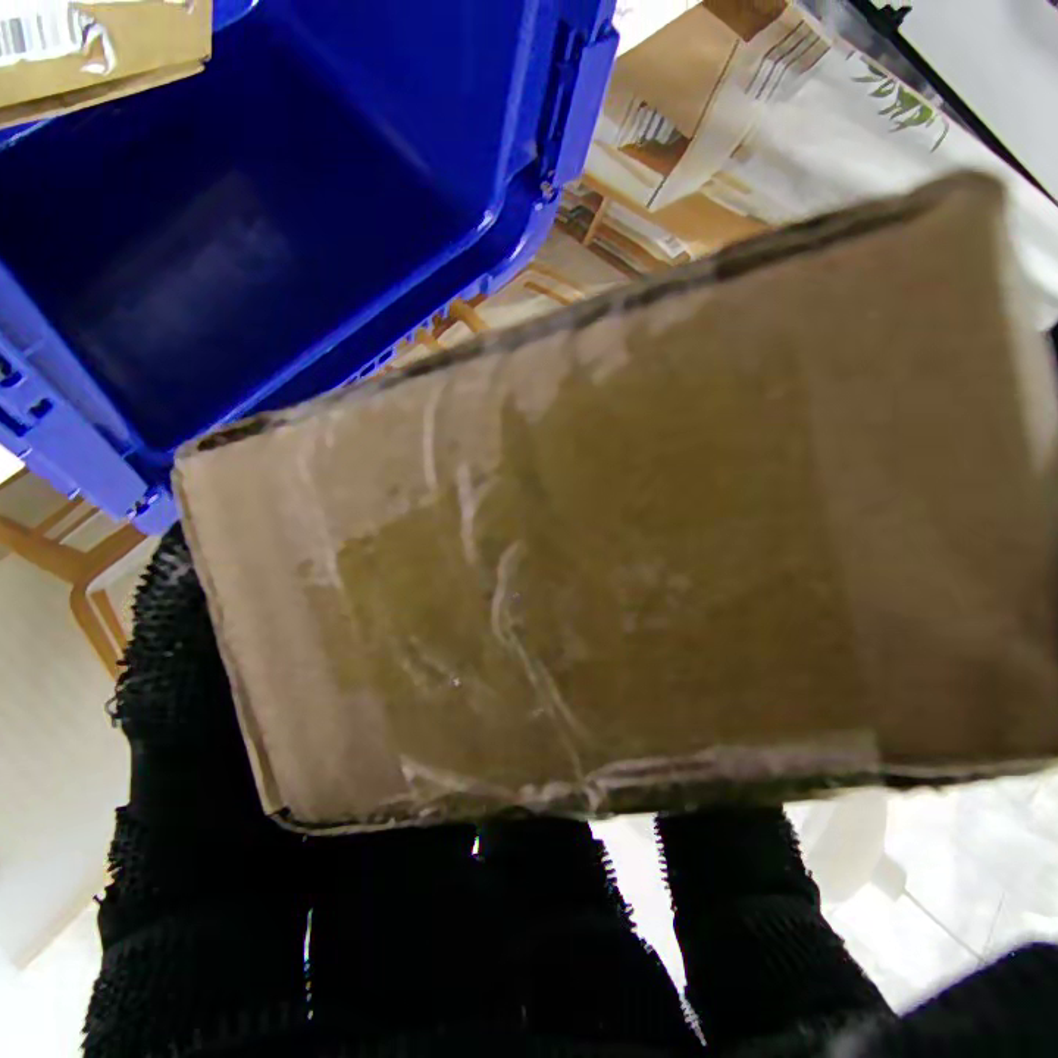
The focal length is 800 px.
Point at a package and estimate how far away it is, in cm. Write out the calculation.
Pixel: (642, 563)
Edges: (579, 305), (717, 798)
Span in the image = √((717 − 579)² + (798 − 305)²) = 512 px
Physical span ≈ 4.7 cm
Distance = focal length × physical span ÷ span in the image = 800 × 4.7 ÷ 512 = 7.3 cm
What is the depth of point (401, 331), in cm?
31.9
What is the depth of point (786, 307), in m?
0.066
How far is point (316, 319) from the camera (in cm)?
30.6
